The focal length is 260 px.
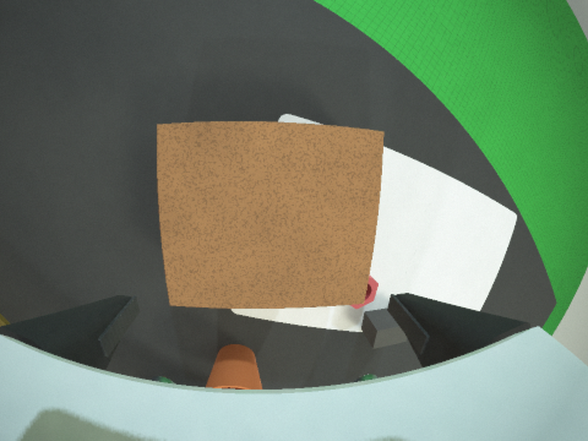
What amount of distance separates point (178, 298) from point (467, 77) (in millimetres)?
1703

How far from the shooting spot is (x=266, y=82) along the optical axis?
0.224 meters

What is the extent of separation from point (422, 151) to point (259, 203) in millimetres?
206

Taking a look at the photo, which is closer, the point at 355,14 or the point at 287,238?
the point at 287,238

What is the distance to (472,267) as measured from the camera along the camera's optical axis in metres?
0.322

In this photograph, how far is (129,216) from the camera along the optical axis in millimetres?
233

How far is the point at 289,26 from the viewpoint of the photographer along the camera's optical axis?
0.212 meters

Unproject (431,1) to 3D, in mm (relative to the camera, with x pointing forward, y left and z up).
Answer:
(968, -854, 1258)

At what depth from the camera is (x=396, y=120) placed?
25.3 cm

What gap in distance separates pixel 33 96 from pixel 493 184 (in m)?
0.631

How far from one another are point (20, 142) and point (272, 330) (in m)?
0.414

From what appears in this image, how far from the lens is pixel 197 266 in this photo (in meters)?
0.180

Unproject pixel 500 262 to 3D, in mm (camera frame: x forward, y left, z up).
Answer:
(334, -351, -69)

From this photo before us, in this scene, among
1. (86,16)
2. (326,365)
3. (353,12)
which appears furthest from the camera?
(353,12)

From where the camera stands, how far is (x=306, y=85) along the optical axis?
9.08 inches

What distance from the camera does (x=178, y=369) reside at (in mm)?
289

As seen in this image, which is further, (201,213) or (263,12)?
(263,12)
